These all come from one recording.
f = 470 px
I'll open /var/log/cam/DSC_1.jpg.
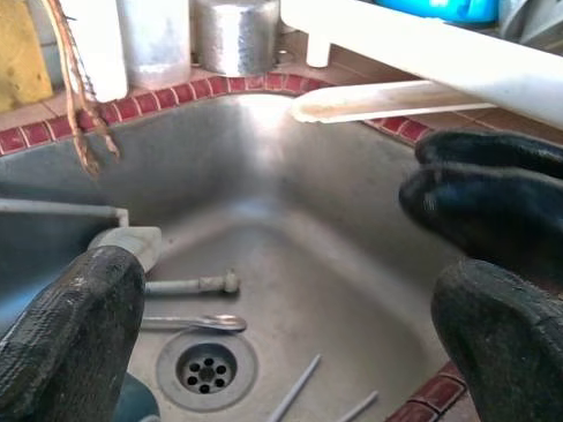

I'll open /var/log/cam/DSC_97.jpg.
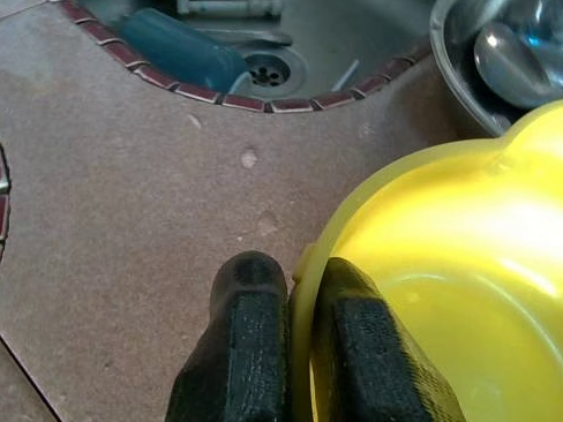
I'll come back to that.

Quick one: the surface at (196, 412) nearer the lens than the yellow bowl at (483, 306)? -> yep
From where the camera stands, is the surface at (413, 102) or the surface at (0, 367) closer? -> surface at (0, 367)
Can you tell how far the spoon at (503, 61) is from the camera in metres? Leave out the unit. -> 0.233
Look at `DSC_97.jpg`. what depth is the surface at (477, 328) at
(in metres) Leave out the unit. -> 0.146
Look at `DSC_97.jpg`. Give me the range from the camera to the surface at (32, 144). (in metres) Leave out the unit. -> 0.172
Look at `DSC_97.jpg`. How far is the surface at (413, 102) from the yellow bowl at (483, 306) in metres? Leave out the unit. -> 0.108
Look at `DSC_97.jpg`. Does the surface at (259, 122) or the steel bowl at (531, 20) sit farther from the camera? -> steel bowl at (531, 20)
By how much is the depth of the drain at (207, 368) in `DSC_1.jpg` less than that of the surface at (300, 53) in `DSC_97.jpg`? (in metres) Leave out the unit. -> 0.108
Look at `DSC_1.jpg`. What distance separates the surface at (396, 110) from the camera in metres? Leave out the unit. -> 0.399
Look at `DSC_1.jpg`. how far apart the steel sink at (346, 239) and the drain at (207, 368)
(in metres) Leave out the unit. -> 0.193
